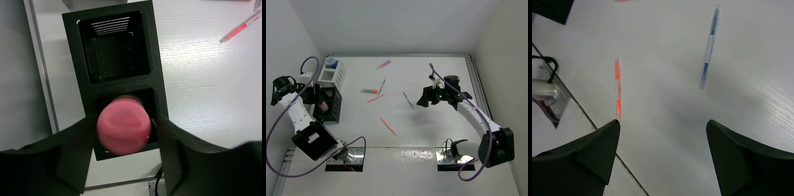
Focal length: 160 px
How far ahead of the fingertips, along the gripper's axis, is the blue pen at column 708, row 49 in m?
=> 0.169 m
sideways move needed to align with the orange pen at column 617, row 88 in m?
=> Left 0.110 m
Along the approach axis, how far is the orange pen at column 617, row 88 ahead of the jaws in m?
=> 0.192 m
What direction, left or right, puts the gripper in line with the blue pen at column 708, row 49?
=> Right
